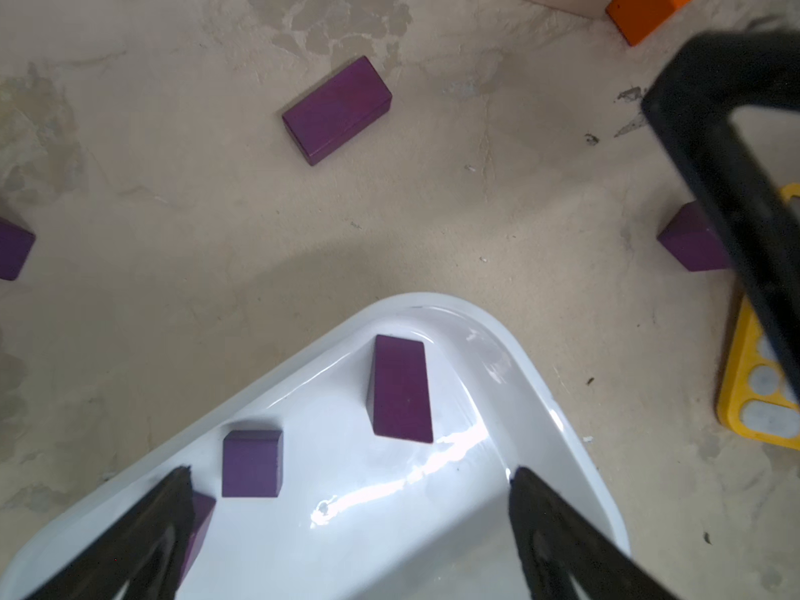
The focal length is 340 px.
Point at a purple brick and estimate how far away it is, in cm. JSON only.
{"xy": [350, 101], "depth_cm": 19.2}
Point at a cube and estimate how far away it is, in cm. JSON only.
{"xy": [401, 416], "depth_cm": 16.4}
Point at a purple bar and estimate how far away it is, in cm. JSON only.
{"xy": [688, 236], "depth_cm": 18.9}
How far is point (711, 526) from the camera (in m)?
0.203
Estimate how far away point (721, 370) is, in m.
0.206
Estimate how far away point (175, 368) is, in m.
0.200
